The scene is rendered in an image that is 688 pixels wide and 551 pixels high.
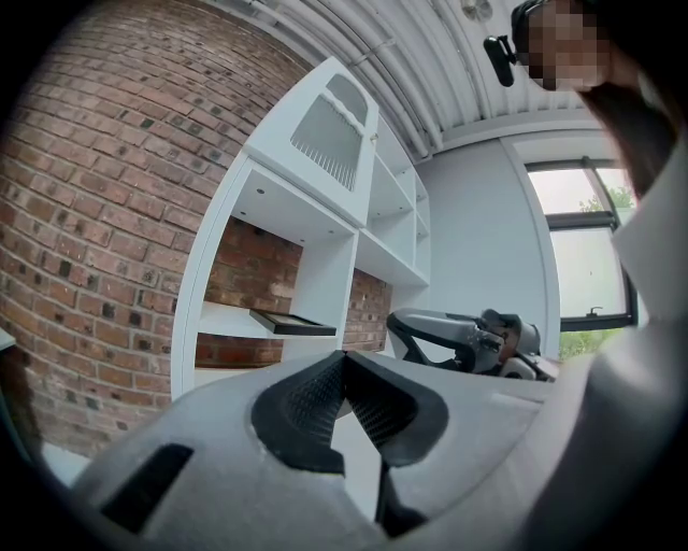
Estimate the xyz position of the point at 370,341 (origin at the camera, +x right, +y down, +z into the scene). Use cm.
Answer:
(15.8, 42.6, 94.2)

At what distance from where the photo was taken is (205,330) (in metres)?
0.159

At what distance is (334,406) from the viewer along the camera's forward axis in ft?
0.292

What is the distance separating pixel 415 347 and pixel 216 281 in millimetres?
511

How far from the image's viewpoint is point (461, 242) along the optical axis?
1.029 meters

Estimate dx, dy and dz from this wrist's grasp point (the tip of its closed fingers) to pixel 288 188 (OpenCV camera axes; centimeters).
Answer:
(-10.5, -19.8, 14.4)

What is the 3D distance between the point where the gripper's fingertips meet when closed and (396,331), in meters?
0.047

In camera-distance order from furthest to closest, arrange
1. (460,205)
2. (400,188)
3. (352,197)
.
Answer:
(460,205) → (400,188) → (352,197)

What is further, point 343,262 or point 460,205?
point 460,205

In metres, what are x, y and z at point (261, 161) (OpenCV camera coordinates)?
(-0.131, -0.175, 0.212)

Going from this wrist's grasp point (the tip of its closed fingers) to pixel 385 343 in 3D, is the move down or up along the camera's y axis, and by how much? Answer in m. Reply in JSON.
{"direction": "down", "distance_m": 0.401}

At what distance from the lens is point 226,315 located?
9.31 inches

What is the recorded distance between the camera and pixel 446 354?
85.5 cm

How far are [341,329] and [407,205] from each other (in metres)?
0.655

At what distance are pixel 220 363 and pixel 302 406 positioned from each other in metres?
0.521

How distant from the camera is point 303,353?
0.392 metres

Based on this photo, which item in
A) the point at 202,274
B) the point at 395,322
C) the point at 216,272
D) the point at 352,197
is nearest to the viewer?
the point at 395,322

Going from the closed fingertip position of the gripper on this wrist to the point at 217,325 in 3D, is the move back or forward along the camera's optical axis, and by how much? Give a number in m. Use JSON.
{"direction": "forward", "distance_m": 0.061}

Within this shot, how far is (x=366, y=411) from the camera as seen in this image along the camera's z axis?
0.080m

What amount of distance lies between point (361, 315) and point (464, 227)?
3.305ft

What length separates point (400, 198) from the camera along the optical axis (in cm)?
67.7

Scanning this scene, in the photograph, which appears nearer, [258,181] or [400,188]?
[258,181]

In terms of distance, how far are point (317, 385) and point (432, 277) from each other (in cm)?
122.4

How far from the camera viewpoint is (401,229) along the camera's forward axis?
748mm

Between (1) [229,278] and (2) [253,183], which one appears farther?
(1) [229,278]

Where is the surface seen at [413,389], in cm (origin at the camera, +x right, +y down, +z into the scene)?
(3.0, 5.1, 5.9)

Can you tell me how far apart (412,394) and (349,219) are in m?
0.346
